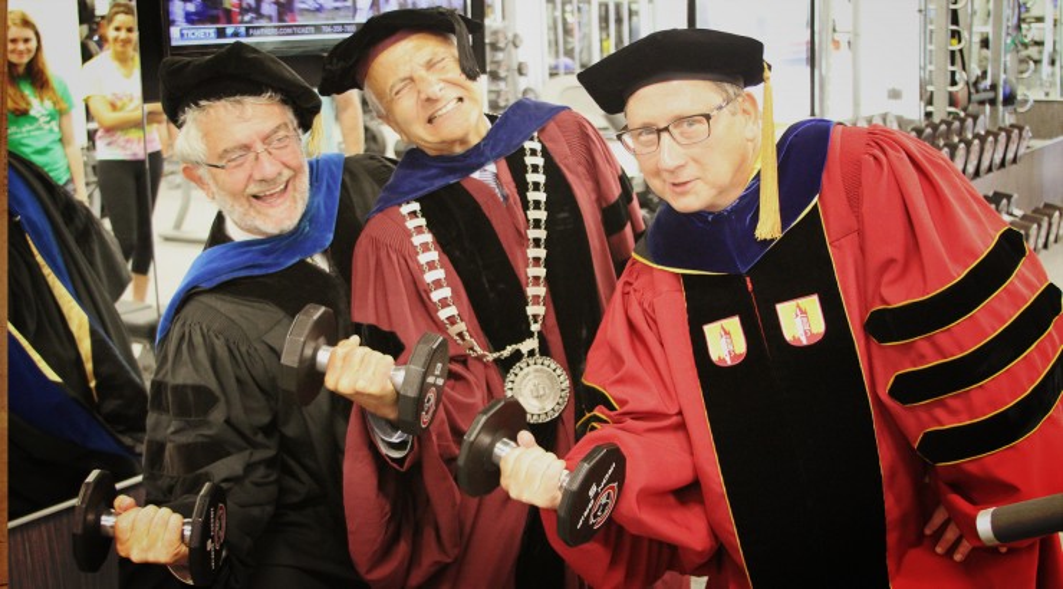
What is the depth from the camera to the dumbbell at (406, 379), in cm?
239.3
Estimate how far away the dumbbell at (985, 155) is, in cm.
781.6
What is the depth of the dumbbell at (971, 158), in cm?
760.9
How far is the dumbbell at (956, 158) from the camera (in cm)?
737.5
